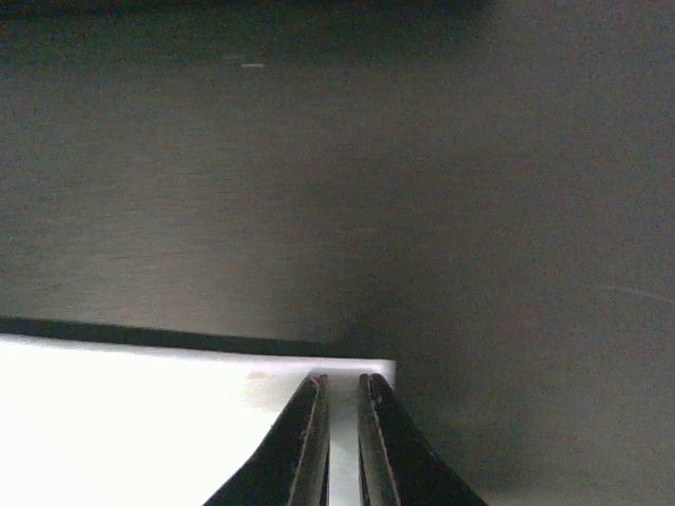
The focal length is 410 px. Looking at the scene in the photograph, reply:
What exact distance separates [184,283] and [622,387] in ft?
0.352

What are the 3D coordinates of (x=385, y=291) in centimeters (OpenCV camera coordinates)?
(1.2, 0.9, 9.7)

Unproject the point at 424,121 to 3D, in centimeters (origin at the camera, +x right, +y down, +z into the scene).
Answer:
(2.1, -3.0, 9.4)

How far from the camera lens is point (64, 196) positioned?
0.318 feet

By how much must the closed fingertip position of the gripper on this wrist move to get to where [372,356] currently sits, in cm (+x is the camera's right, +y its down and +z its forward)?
(0.7, -0.9, 0.2)

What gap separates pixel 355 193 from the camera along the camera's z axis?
0.313 ft

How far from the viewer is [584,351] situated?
3.81 inches

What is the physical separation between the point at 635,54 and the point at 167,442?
0.458 feet

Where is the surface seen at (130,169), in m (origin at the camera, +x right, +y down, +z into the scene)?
(-0.048, -0.020, 0.096)

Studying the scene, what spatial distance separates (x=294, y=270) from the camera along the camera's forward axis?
0.318 feet

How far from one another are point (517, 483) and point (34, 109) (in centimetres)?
14.6

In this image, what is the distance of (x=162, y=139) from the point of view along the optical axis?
0.095 meters

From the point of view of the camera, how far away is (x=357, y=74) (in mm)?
94

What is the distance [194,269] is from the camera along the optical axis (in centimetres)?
9.7

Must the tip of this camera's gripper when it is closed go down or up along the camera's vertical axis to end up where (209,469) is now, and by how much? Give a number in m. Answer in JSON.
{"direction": "down", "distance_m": 0.018}

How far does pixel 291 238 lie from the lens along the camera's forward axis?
9.6 centimetres

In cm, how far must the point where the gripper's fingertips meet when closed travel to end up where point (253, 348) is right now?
2.4

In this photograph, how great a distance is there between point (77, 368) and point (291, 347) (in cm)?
5.2

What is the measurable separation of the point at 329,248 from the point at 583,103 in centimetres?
6.7

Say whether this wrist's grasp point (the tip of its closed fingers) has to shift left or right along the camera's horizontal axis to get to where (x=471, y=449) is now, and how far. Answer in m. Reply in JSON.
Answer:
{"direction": "right", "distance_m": 0.031}

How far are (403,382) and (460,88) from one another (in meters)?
0.070

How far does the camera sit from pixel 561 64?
3.64 inches
